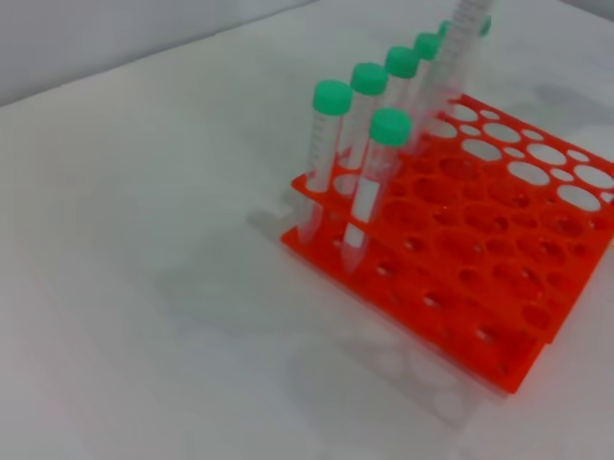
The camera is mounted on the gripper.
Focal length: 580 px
range to the test tube near [333, 95]	0.308 metres
the green cap near [390, 125] breadth	0.019 metres
depth at the green cap near [390, 125]	0.294 metres
